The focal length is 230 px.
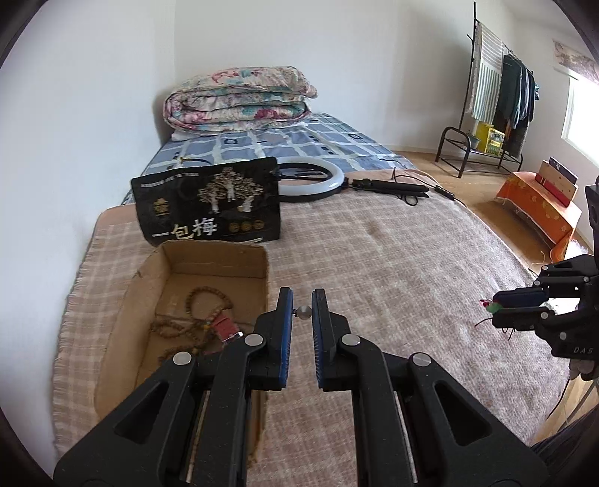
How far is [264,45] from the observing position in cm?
111.3

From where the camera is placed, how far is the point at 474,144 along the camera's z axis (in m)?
1.537

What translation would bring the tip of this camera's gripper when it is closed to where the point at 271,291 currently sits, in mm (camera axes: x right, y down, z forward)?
(-40, 44, 188)

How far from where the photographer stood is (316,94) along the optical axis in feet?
3.335

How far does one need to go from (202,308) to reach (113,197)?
1.623 feet

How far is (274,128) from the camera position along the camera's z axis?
1058mm

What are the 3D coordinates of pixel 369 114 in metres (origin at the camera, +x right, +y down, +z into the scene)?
(0.558, -0.980, 1.625)

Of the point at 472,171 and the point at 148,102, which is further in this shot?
the point at 472,171

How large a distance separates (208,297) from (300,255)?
0.161 metres

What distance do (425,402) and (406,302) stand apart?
0.958 ft

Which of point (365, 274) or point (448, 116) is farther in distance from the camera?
point (448, 116)

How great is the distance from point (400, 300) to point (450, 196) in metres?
0.445

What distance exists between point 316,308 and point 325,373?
3.7 cm

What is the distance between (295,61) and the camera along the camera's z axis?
4.067 ft

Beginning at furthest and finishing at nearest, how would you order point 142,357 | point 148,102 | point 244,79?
point 244,79 → point 148,102 → point 142,357

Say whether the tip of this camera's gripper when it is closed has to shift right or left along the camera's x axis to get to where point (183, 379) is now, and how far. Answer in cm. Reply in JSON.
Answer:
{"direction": "left", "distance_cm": 3.7}

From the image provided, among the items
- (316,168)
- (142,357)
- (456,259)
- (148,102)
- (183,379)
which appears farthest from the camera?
(148,102)

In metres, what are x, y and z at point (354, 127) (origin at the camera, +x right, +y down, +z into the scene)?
(0.436, -0.869, 1.670)

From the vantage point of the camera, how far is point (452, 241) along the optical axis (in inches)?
16.50

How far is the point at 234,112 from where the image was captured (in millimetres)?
948

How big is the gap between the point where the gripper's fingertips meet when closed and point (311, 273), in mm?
219

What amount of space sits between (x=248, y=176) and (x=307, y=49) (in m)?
1.469

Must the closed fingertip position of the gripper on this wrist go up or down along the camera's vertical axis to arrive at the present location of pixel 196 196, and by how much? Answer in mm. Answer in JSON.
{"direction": "up", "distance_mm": 95}

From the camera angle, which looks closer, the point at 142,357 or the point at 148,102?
the point at 142,357

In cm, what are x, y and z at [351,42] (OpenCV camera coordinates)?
(37.2, -140.0, 120.1)

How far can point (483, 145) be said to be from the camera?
1554mm

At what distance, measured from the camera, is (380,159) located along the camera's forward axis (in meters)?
0.794
